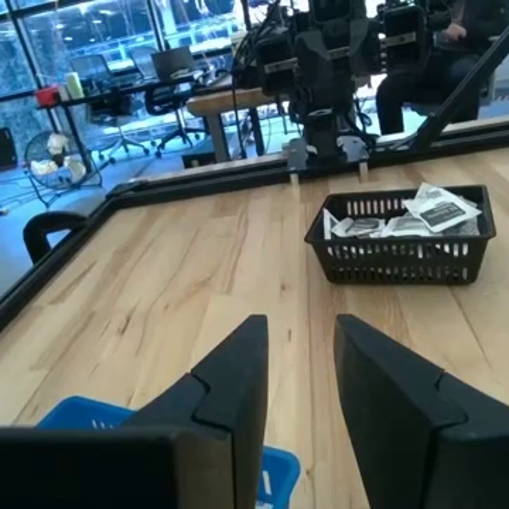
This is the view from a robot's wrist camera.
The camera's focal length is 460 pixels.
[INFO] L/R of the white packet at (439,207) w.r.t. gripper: right
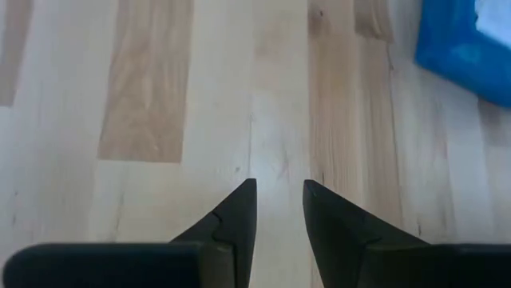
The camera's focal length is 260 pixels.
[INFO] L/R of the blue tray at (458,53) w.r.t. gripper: right
